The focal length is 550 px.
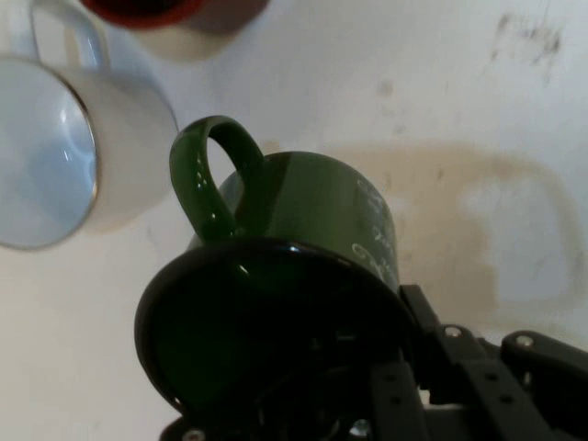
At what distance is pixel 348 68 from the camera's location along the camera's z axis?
0.333m

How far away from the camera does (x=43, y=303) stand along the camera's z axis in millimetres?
438

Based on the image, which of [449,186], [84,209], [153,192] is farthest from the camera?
[153,192]

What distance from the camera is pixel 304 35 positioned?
337mm

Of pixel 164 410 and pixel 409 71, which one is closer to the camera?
pixel 409 71

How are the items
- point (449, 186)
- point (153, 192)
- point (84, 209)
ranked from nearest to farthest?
point (84, 209) < point (449, 186) < point (153, 192)

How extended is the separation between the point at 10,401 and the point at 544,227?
0.435 m

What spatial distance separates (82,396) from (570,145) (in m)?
0.393

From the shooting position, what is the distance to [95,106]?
0.286 metres

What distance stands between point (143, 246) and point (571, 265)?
0.914ft

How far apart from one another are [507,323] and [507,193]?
3.14 inches

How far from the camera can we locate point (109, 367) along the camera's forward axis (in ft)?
1.420

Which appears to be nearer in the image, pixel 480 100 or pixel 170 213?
pixel 480 100

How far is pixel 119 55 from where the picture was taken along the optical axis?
375 mm

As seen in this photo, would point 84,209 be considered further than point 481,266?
No

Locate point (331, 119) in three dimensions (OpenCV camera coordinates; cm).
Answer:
(2.3, -6.2, 34.2)

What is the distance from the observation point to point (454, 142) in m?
0.325

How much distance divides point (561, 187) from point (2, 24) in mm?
384

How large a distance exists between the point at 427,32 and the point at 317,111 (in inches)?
3.05

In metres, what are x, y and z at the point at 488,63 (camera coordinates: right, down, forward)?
(0.107, -0.087, 0.311)

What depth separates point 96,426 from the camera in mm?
449

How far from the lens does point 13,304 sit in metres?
0.446

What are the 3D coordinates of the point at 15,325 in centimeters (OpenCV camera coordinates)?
(-22.5, 8.5, 45.1)
